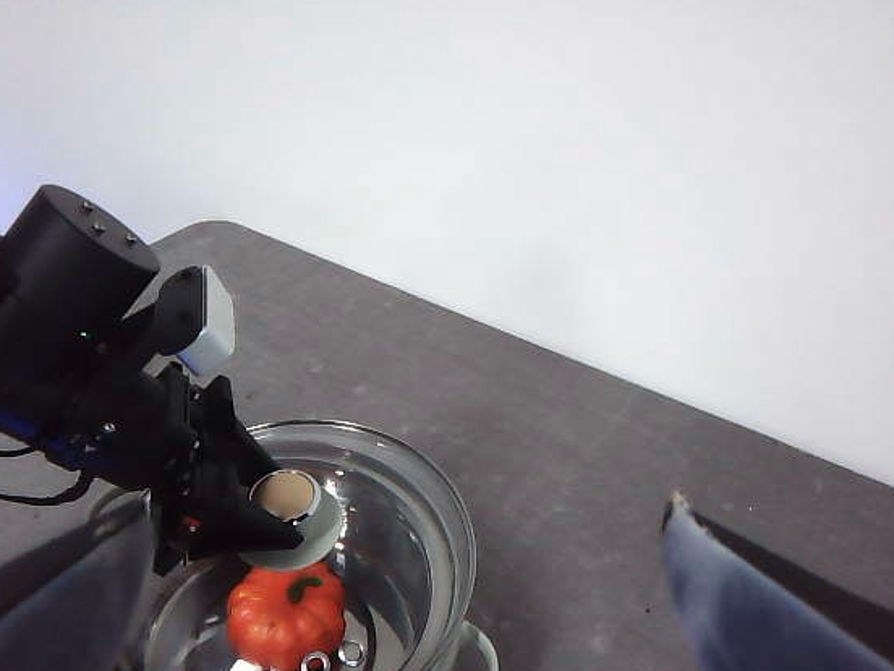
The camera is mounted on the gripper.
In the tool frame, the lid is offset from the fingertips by 0.2 cm to the left, 24.8 cm down and 35.0 cm forward.
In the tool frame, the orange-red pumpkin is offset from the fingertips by 8.1 cm to the left, 25.3 cm down and 27.8 cm forward.
